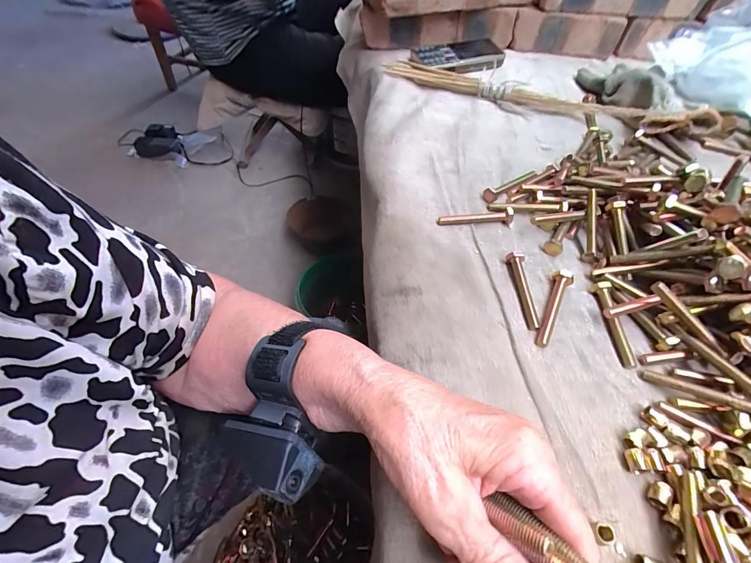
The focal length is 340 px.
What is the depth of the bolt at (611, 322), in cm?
24.5
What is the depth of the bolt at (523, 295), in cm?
26.4
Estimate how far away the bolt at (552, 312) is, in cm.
25.1
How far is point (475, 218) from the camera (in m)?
0.298
